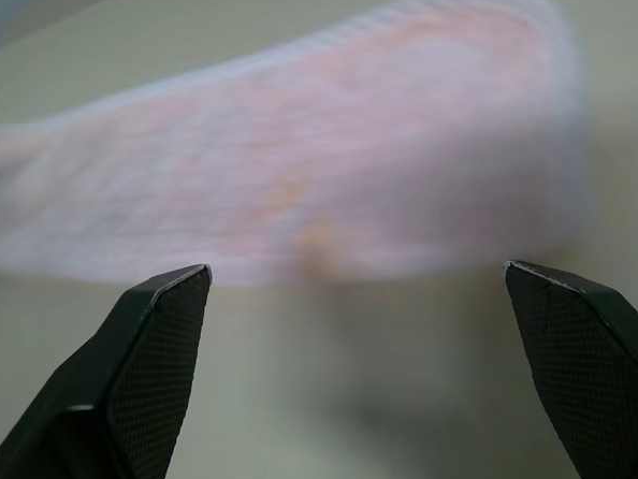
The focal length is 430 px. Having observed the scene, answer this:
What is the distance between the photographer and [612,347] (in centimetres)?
6.4

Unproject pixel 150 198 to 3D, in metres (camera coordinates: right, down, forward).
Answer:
(-0.088, -0.022, 0.220)

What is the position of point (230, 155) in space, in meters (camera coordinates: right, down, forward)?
(-0.043, -0.041, 0.206)

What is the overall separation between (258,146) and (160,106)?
0.344ft

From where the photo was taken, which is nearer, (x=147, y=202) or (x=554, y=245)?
(x=554, y=245)

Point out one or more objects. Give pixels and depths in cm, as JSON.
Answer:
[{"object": "towel", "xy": [300, 191], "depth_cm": 17.1}]

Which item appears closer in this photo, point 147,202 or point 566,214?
point 566,214

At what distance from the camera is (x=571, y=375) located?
0.074 meters

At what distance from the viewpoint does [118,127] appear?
28.0 centimetres

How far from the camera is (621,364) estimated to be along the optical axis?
0.062 metres

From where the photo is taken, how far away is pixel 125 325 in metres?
0.066

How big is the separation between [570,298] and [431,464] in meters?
0.052

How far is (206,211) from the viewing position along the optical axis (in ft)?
0.632

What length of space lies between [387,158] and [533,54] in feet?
0.210

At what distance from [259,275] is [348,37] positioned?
0.130 metres

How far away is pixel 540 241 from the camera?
11.4 cm

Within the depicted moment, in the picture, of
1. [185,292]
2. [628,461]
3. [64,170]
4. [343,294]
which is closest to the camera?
[628,461]

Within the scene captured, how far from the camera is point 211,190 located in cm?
19.9
